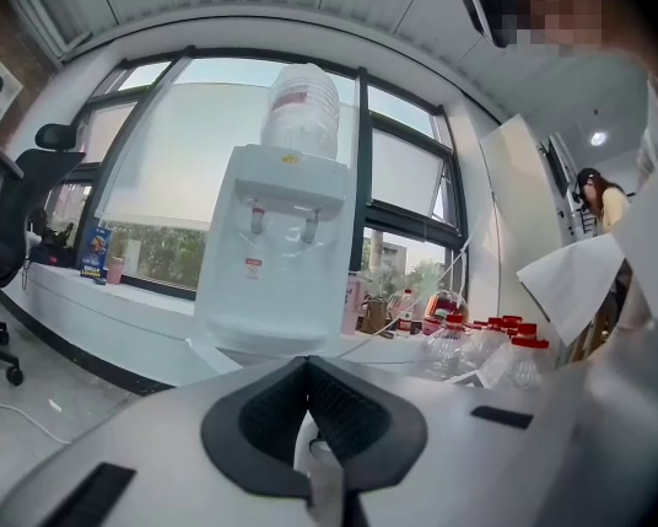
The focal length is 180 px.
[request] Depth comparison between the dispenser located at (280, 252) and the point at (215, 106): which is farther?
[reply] The point at (215, 106).
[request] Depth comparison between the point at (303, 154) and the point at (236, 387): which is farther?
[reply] The point at (303, 154).
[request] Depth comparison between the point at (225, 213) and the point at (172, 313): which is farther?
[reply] The point at (172, 313).
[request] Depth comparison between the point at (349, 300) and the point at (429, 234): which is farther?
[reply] The point at (429, 234).
